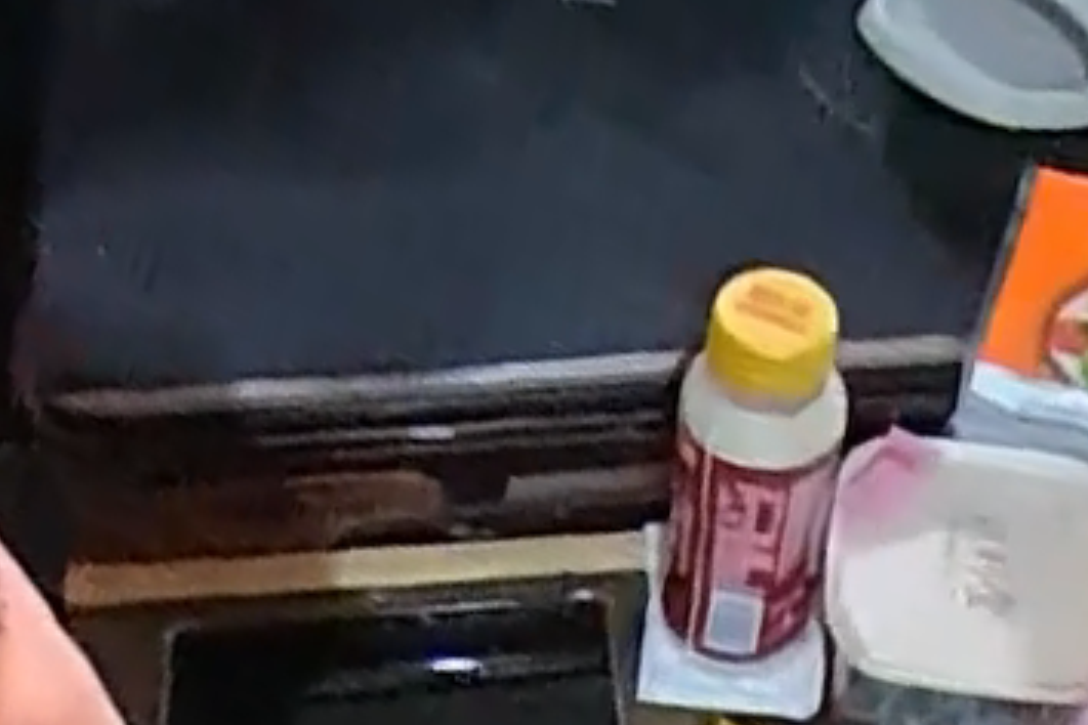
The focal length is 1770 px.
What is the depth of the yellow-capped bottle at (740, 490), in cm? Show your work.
Opposite edges: (782, 269), (725, 664)
Physical span ≈ 14.0 cm
Span in the image = √((782 − 725)² + (664 − 269)²) = 399 px
Distance from the camera = focal length × physical span ÷ span in the image = 1770 × 14.0 ÷ 399 = 62.1 cm
